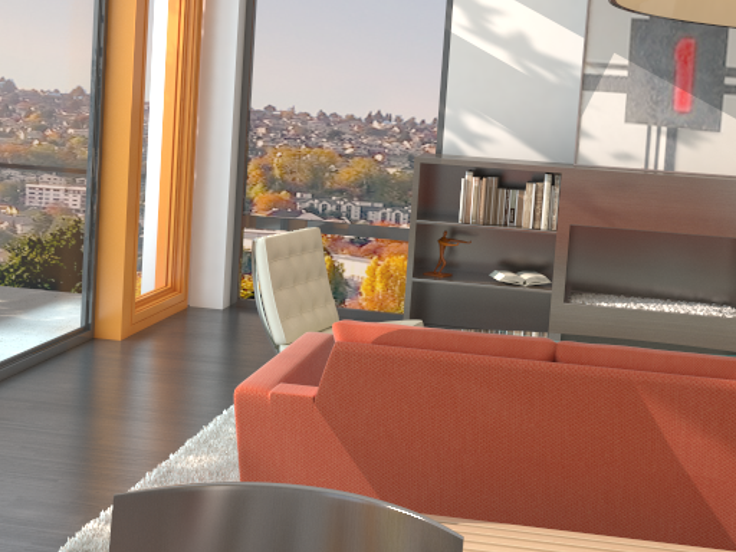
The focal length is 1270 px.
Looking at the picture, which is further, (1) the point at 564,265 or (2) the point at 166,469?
(1) the point at 564,265

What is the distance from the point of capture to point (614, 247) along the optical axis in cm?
766

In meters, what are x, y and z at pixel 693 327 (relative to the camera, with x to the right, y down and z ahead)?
(1.94, 0.30, 7.63)

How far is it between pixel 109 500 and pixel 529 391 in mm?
1792

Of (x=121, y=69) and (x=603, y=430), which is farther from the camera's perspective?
(x=121, y=69)

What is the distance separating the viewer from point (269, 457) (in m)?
3.85

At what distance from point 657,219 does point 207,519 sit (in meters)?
6.14

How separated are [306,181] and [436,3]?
4.86ft

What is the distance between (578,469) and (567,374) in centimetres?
29

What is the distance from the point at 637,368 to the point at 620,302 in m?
4.14

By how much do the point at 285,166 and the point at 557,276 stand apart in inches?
83.0

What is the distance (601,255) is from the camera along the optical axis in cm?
768

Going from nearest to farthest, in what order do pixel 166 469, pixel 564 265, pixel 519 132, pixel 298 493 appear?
pixel 298 493 < pixel 166 469 < pixel 564 265 < pixel 519 132

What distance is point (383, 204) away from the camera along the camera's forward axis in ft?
28.3

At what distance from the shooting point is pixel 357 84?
854 centimetres

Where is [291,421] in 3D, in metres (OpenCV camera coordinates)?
(-0.23, 0.43, 3.79)

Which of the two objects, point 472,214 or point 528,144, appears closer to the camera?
point 472,214

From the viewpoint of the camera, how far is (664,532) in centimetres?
369

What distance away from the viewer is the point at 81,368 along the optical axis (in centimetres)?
668

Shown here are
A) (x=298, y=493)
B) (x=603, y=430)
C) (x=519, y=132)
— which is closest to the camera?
(x=298, y=493)

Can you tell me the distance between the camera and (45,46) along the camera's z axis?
6502 millimetres

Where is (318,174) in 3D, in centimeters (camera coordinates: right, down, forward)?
(-34, -69, 867)

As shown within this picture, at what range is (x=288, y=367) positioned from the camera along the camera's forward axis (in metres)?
4.10
